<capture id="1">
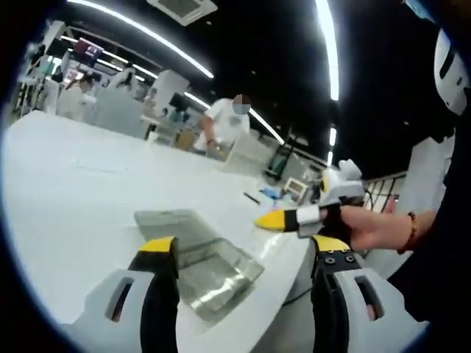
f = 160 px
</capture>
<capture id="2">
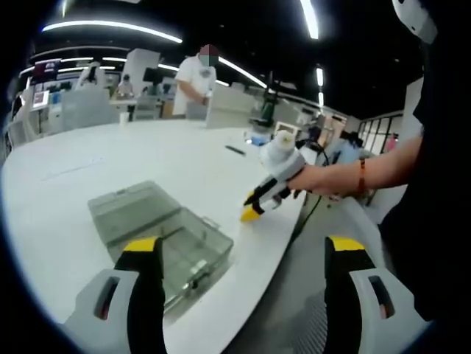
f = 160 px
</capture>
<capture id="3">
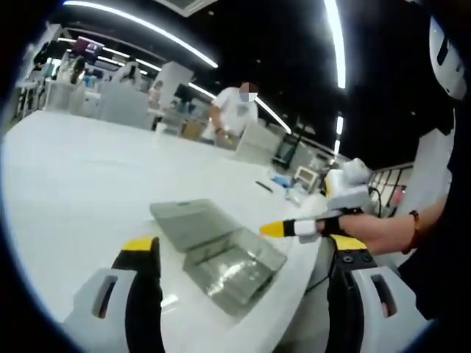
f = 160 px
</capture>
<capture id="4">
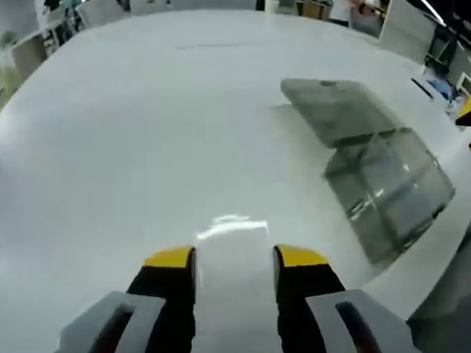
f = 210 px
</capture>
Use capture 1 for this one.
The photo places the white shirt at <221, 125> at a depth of 1.662 metres.
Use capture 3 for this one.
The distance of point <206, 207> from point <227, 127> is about 1.391 metres.
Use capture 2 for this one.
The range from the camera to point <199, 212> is 0.333 metres.
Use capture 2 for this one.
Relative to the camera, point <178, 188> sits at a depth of 0.391 metres.
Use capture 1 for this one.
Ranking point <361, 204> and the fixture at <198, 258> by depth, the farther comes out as the fixture at <198, 258>.
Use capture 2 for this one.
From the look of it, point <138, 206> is 0.263 metres from the camera.
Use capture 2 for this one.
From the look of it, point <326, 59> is 2.643 metres from the camera.
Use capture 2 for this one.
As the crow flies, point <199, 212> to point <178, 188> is 0.105 metres.
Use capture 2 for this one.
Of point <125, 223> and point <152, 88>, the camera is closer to point <125, 223>.
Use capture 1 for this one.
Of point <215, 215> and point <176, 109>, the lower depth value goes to point <215, 215>.
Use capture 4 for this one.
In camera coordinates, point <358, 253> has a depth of 0.161 metres.
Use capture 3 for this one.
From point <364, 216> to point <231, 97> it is 1.714 metres.
